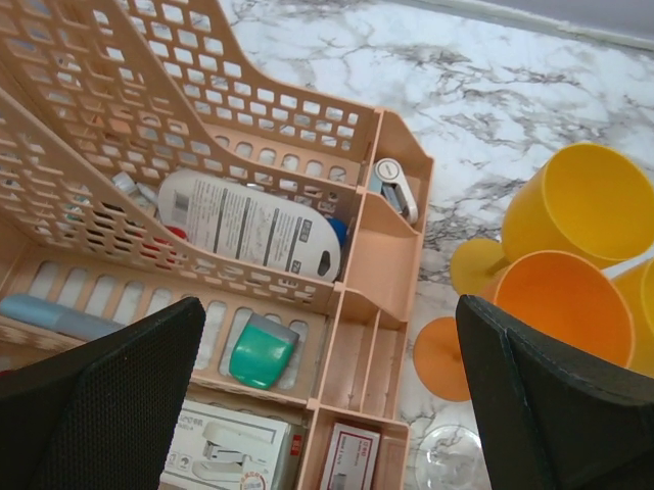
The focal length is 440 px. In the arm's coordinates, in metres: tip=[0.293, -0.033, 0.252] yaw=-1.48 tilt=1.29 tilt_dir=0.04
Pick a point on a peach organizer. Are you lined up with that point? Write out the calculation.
Peach organizer: pixel (77, 91)
Where the gripper would land if lowered straight down: (293, 387)
Offset right in the image ≈ -0.161 m
Offset up in the image ≈ 0.176 m
Image right, in the arm's axes = (cos(yaw), sin(yaw)) = (cos(-1.48), sin(-1.48)) = (0.091, -0.996)
Image up, in the arm's axes = (-sin(yaw), cos(yaw)) = (0.996, 0.091)
Move = offset right · image right + offset up · image up = -0.161 · (0.091, -0.996) + 0.176 · (0.996, 0.091) = (0.161, 0.176) m
New position = tip + move = (0.293, -0.033) + (0.161, 0.176) = (0.454, 0.143) m
Length of the move = √(0.161² + 0.176²) = 0.239 m
Lined up (within 0.02 m)? 0.239 ≥ 0.02, so no
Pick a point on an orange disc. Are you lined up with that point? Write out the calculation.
Orange disc: pixel (437, 361)
Where the gripper would land if lowered straight down: (293, 387)
Offset right in the image ≈ 0.125 m
Offset up in the image ≈ 0.023 m
Image right, in the arm's axes = (cos(yaw), sin(yaw)) = (cos(-1.48), sin(-1.48)) = (0.091, -0.996)
Image up, in the arm's axes = (-sin(yaw), cos(yaw)) = (0.996, 0.091)
Move = offset right · image right + offset up · image up = 0.125 · (0.091, -0.996) + 0.023 · (0.996, 0.091) = (0.034, -0.122) m
New position = tip + move = (0.293, -0.033) + (0.034, -0.122) = (0.327, -0.155) m
Length of the move = √(0.034² + (-0.122)²) = 0.127 m
Lined up (within 0.02 m)? 0.127 ≥ 0.02, so no
